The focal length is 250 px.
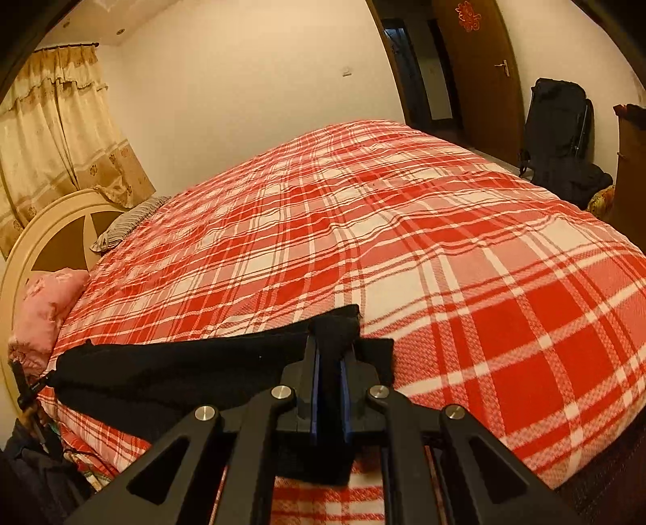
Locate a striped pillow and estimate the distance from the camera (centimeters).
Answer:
(129, 220), 119.8 centimeters

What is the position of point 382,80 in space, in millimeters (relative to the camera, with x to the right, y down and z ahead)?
(521, -1829, 1714)

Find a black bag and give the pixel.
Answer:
[558,129]

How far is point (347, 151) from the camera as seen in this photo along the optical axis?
71.8cm

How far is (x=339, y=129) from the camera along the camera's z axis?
1.144m

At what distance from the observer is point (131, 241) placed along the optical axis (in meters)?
0.926

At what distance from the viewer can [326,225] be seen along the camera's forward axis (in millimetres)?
374

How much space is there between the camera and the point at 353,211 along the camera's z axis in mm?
376

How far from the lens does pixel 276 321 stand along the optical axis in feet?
0.711

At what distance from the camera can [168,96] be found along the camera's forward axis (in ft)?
5.091

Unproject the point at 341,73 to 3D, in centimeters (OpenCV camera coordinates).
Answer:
(14.0, -184.5, 167.4)

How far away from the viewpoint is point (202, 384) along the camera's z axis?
134mm

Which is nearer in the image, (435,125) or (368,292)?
(368,292)

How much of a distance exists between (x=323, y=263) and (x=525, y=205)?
0.258 metres

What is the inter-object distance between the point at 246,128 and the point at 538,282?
2454mm

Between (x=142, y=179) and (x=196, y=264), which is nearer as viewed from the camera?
(x=196, y=264)

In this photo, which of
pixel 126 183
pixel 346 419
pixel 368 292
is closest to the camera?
pixel 346 419

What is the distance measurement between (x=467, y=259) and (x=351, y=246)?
0.144 metres

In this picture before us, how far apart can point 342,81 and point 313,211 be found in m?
2.102
